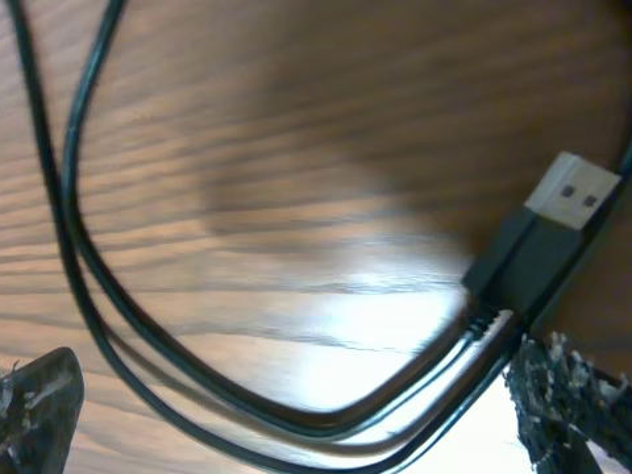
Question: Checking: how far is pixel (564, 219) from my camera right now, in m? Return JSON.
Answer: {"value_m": 0.093}

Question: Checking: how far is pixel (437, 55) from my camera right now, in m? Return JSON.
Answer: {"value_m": 0.095}

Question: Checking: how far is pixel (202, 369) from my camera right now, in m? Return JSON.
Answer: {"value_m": 0.140}

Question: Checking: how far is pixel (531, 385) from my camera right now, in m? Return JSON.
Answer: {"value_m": 0.090}

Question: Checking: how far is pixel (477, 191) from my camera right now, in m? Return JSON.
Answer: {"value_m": 0.098}

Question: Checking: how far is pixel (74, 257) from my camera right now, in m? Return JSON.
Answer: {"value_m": 0.152}

